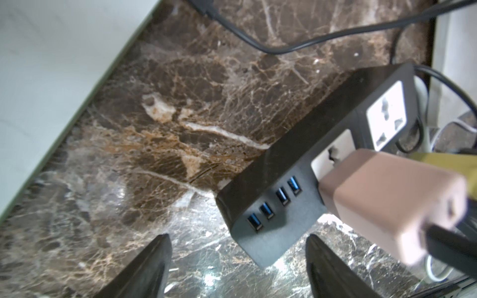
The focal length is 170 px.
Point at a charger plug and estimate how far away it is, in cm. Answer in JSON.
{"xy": [391, 195], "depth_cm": 7.6}
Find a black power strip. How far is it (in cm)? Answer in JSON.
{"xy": [270, 205], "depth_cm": 9.6}
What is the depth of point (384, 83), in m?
0.106
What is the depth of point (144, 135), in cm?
9.3
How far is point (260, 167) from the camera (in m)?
0.111
